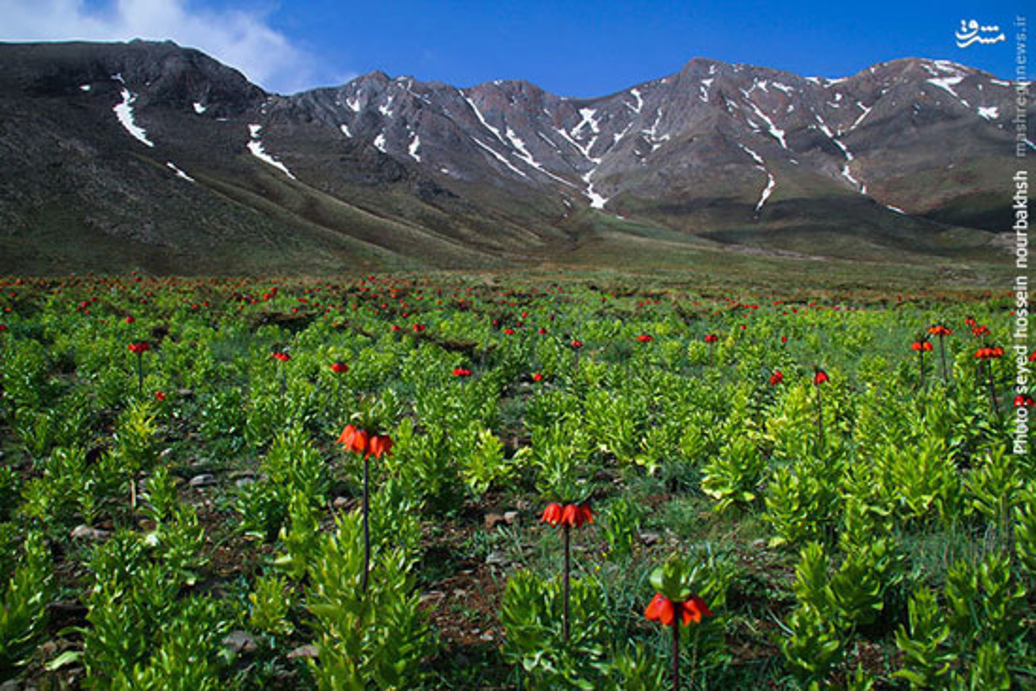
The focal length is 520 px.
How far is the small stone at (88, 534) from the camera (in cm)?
471.9
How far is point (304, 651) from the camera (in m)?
3.34
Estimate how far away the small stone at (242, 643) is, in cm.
338.5
